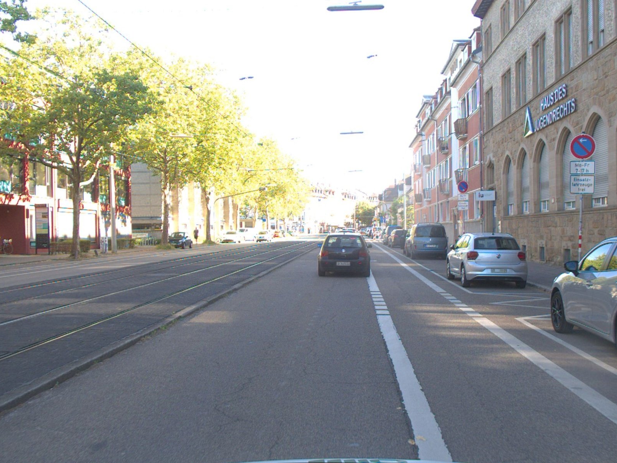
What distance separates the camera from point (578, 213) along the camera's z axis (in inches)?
819

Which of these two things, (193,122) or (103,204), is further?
(103,204)

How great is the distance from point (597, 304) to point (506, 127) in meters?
23.6

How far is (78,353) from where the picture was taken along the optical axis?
7374 mm

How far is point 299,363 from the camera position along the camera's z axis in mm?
7227

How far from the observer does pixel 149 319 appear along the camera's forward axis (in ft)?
32.7

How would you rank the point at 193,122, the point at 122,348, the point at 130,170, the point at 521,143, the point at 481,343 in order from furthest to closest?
1. the point at 130,170
2. the point at 193,122
3. the point at 521,143
4. the point at 481,343
5. the point at 122,348

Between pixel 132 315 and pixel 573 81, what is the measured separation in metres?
17.3

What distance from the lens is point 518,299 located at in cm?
1367

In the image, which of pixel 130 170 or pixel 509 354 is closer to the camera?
pixel 509 354

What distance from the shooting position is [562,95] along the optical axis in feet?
72.4

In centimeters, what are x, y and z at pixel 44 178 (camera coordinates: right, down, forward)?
(-1868, -360, 4457)

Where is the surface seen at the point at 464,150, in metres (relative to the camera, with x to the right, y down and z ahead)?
(10.57, -5.24, 41.86)

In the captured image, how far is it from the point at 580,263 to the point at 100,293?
33.3 ft

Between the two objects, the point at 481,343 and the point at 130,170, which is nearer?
the point at 481,343

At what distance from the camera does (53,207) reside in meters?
44.2

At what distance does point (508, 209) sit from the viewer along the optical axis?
3106cm

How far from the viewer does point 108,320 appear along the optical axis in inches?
393

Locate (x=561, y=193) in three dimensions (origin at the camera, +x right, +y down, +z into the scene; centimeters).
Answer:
(925, -132, 2252)

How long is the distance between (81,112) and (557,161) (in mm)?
22790

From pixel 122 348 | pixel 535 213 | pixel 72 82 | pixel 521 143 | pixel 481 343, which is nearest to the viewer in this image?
pixel 122 348

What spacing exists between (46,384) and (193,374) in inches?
56.9

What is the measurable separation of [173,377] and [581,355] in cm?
500
